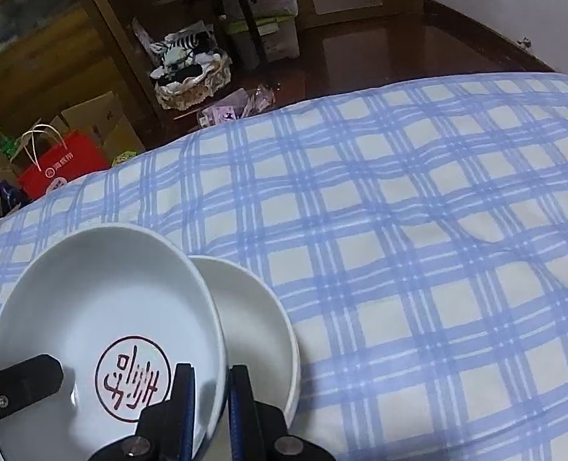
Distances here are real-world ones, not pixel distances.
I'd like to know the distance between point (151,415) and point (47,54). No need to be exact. Approx. 1.43 m
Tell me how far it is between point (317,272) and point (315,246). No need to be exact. Approx. 0.02 m
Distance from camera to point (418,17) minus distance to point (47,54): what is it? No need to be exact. Approx. 0.74 m
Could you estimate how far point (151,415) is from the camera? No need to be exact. Approx. 0.08 m
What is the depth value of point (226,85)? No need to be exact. Approx. 1.23 m
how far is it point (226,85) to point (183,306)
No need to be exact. Approx. 1.23 m
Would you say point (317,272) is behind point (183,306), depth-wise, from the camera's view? Yes
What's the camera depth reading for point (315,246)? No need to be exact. Approx. 0.26 m
